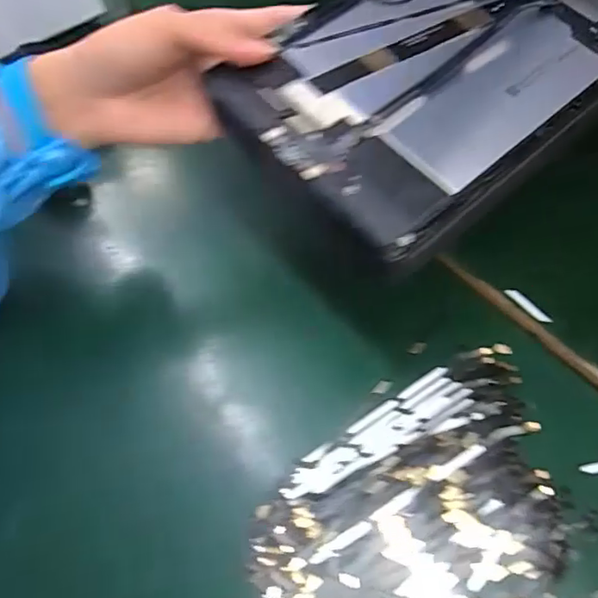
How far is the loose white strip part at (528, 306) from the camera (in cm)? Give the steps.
Endpoints: (508, 289), (548, 323)
Real size: about 3.3 cm
Apparent size = sqrt((548 - 508)^2 + (323 - 289)^2) = 52 px
Focal length: about 550 px
Depth = focal length * real size / apparent size = 550 * 3.3 / 52 = 34.9 cm
